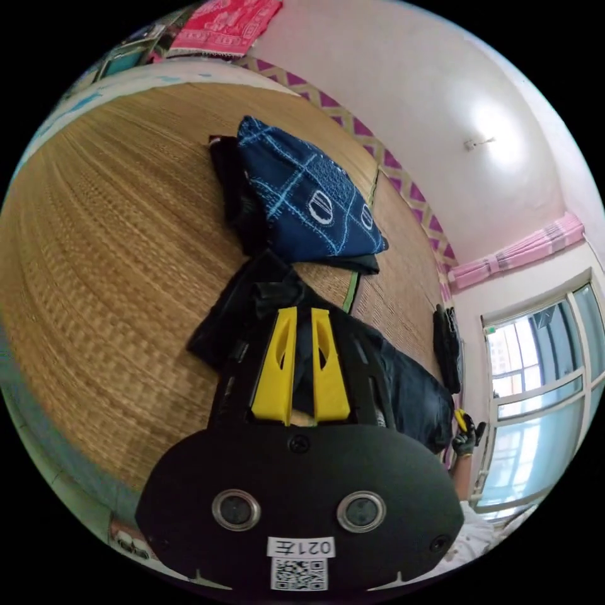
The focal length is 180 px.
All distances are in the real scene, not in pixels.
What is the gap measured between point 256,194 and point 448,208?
2.180m

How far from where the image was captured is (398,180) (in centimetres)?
139.4

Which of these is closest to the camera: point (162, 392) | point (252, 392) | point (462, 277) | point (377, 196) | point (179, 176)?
point (252, 392)

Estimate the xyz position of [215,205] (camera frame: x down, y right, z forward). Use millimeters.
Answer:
(-162, -147, 236)

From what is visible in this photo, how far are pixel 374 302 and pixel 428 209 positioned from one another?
73.87 inches

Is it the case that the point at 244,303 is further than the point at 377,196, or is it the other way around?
the point at 377,196

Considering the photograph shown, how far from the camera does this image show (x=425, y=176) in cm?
124.1

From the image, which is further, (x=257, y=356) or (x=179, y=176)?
(x=179, y=176)

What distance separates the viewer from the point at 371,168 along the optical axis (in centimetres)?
105.0

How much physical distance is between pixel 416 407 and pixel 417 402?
20mm

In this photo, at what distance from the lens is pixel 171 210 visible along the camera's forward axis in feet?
0.622

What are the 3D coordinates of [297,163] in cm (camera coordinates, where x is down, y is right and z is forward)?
(-26.6, -1.8, 26.6)

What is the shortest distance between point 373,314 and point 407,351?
218mm

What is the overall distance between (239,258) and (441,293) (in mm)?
1508

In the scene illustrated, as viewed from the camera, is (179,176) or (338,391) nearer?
(338,391)

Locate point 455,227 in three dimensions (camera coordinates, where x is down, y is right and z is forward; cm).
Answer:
(-91.4, 170.6, 147.1)

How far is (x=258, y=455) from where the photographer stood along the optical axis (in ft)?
0.136

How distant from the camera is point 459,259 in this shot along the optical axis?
1.729 metres

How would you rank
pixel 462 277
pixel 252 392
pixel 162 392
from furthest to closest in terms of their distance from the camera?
pixel 462 277
pixel 162 392
pixel 252 392

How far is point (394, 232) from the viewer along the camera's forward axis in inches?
31.29

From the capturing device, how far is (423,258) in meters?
1.076

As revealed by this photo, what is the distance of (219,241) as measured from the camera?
0.751 feet

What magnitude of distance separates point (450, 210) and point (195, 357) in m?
2.352
